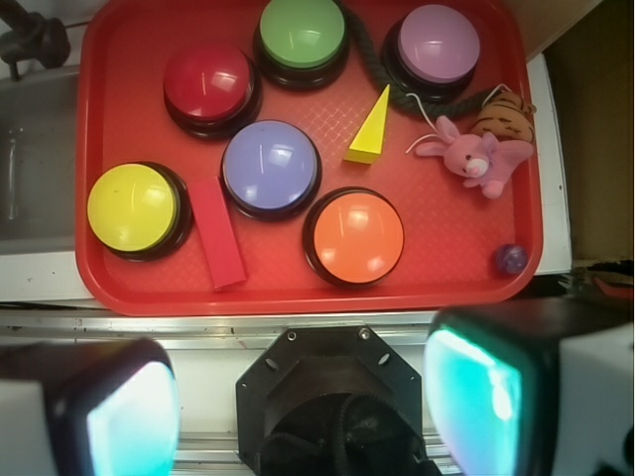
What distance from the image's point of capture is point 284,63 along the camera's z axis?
0.266m

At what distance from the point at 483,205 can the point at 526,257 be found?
58 millimetres

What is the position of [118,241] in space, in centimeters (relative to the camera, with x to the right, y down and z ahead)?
(-14.4, -0.1, 25.4)

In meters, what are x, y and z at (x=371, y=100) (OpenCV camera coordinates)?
(0.063, -0.129, 0.293)

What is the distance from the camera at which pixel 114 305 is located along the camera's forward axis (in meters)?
0.269

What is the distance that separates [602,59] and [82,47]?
473 mm

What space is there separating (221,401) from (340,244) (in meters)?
0.169

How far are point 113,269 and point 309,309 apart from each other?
175mm

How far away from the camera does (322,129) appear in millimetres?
290

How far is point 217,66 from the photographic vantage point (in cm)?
26.0

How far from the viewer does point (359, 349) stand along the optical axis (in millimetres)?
264

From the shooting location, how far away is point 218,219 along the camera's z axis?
275 millimetres

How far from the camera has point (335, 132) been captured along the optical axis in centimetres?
29.0

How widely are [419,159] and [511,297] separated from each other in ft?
0.484

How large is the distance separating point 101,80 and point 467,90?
1.118ft

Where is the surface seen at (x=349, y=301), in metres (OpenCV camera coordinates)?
(0.040, 0.050, 0.276)

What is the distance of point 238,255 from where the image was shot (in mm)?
274

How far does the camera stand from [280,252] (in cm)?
28.6
